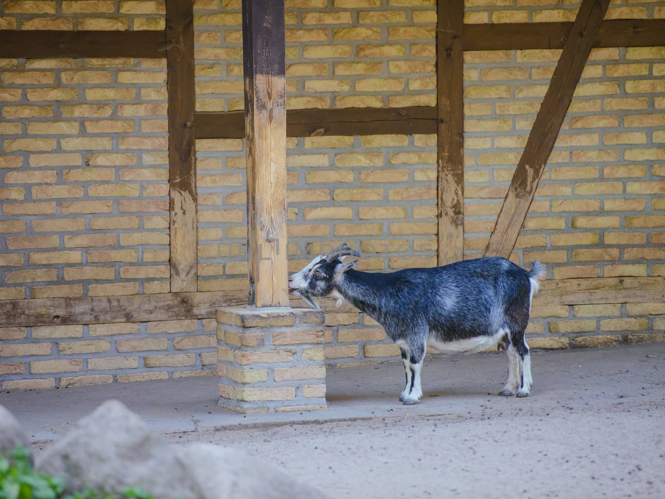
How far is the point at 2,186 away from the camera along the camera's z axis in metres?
14.3

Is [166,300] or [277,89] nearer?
[277,89]

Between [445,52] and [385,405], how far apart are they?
14.2 ft

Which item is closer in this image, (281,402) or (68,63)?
(281,402)

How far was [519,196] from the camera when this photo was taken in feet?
51.5

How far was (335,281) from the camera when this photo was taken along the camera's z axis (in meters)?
12.4

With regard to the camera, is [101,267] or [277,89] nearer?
[277,89]

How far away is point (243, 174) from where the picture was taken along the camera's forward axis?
49.0 ft

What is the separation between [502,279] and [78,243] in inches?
153

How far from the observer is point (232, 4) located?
48.5 ft

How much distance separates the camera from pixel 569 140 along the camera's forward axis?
15793mm

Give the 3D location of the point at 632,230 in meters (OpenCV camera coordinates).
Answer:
(2.73, -0.18, 16.03)

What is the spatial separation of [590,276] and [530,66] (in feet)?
6.53

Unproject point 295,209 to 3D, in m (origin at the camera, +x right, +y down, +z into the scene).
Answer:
(-0.32, -0.35, 15.20)

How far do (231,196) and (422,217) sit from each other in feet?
5.81

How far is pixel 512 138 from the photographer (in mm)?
15720

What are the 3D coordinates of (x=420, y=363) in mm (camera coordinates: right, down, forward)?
(614, 793, 12269)

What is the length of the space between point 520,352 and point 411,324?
2.91 ft

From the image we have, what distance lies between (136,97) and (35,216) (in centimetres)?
129

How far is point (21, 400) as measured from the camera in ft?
43.9

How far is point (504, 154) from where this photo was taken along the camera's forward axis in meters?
15.7
